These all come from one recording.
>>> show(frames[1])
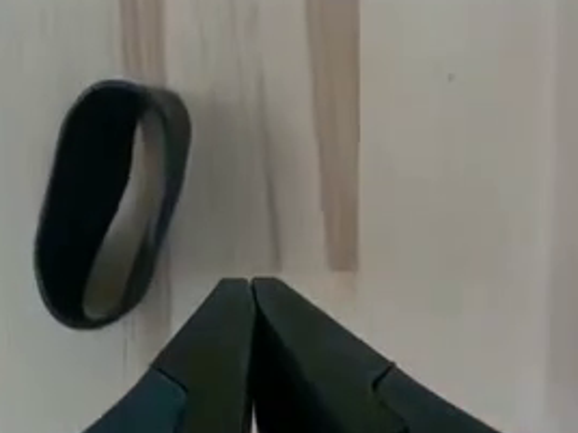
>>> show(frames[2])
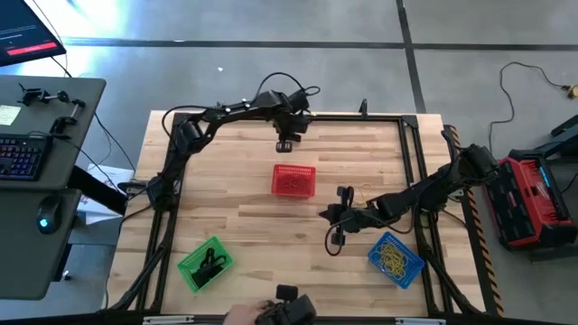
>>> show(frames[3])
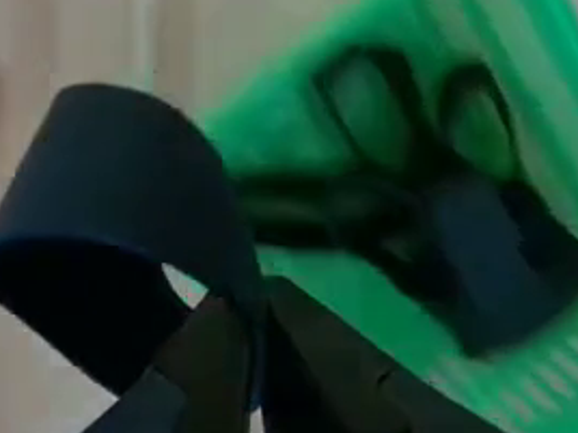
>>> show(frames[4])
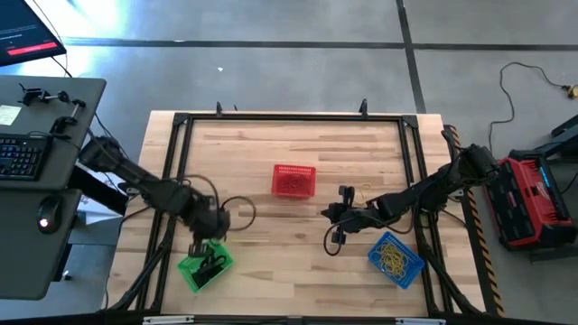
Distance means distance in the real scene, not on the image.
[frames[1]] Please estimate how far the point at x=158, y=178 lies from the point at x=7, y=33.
They're about 0.048 m apart.
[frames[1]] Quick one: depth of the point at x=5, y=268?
0.157 m from the camera.
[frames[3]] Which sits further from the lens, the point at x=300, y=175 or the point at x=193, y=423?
the point at x=300, y=175
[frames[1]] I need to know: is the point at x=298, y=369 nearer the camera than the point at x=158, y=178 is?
yes
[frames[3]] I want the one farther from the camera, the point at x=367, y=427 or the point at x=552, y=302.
The point at x=552, y=302 is the farther one.
